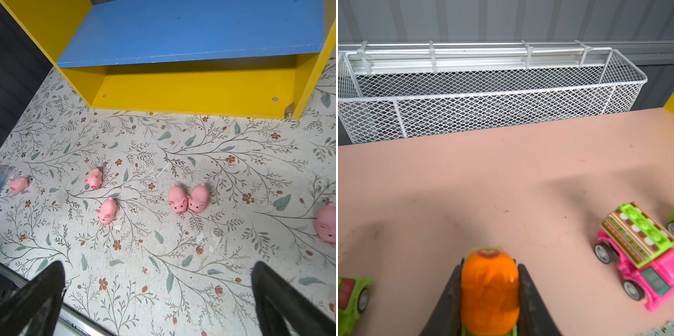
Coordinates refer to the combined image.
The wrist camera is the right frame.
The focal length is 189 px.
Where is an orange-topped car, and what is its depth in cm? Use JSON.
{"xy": [489, 297], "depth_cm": 7.5}
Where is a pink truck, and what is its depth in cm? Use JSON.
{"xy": [641, 255], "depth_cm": 10.6}
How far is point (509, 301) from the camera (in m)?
0.075
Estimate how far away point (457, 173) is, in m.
0.181
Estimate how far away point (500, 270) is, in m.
0.078
